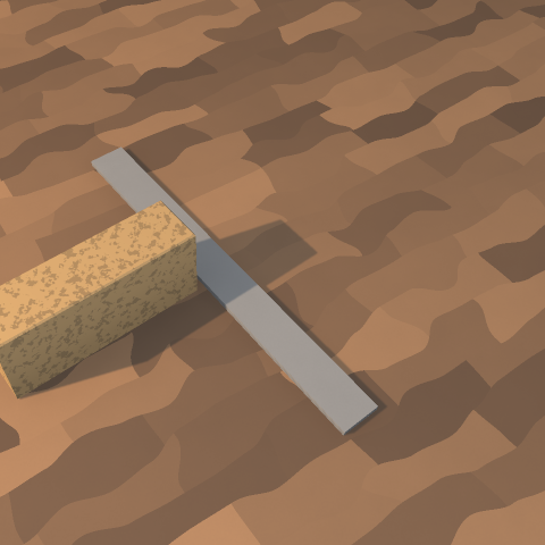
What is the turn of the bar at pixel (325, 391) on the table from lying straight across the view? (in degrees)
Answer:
50 degrees
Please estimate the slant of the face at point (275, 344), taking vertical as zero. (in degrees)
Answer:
90 degrees
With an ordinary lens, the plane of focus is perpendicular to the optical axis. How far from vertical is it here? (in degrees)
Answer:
52 degrees
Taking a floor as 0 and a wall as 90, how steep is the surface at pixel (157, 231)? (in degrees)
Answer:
0 degrees
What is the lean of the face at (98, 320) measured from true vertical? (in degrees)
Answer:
0 degrees
